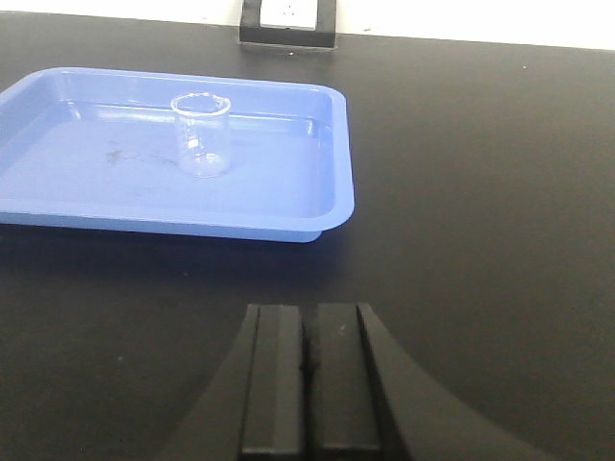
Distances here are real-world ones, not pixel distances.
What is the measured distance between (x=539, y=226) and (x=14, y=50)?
2.191 feet

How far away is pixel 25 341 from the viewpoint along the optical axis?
26.8cm

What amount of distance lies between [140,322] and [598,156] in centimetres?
46.2

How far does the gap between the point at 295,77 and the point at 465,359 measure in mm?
455

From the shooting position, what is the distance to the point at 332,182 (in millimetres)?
365

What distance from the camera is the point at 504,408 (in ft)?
0.823

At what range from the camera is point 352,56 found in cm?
70.5

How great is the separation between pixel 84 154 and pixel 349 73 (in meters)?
0.368

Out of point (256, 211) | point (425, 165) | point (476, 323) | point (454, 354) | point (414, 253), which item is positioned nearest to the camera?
point (454, 354)

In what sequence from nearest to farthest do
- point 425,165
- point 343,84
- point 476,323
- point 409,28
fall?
point 476,323, point 425,165, point 343,84, point 409,28

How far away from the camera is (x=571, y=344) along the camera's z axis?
0.944ft

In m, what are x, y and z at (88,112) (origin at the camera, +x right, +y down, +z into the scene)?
(-0.221, -0.104, 0.487)

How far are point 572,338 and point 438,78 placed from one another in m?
0.449

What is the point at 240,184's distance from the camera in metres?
0.403

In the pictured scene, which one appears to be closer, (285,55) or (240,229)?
(240,229)

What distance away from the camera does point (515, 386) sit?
10.31 inches

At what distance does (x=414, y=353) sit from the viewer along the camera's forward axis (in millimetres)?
276

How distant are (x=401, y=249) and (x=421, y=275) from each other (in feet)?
0.094

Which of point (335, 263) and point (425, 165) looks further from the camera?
point (425, 165)

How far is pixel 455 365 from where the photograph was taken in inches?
10.68

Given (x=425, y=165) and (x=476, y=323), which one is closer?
(x=476, y=323)

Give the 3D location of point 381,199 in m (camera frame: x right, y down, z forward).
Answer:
(0.063, -0.014, 0.404)

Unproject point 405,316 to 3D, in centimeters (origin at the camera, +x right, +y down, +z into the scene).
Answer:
(6.2, 6.4, 29.9)
